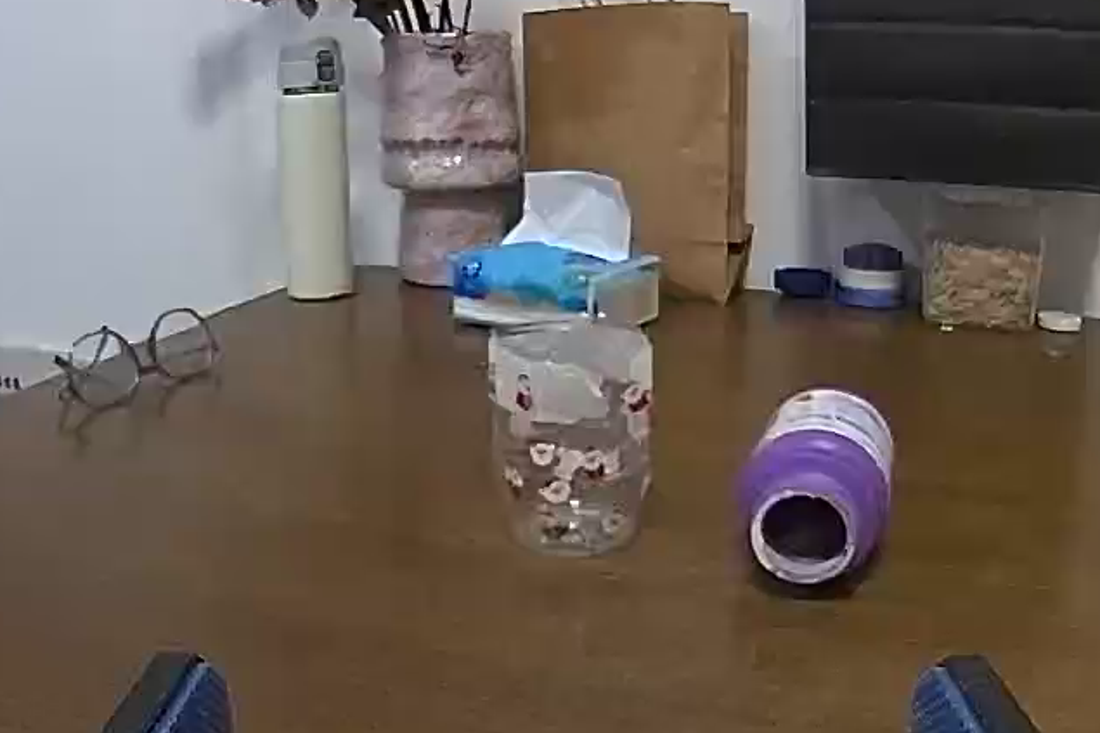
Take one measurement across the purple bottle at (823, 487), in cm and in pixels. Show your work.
Actual span ≈ 6.3 cm
Endpoints: (738, 482), (891, 492)
Span in the image = √((891 - 738)² + (492 - 482)²) = 153 px
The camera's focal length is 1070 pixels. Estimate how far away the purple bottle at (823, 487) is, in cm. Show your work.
Depth = focal length · actual span / span in the image = 1070 · 6.3 / 153 = 44.1 cm
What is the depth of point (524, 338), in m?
0.452
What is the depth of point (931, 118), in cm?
79.6
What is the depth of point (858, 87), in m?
0.819
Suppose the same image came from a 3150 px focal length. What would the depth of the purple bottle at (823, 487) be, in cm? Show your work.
Depth = focal length · actual span / span in the image = 3150 · 6.3 / 153 = 129.7 cm
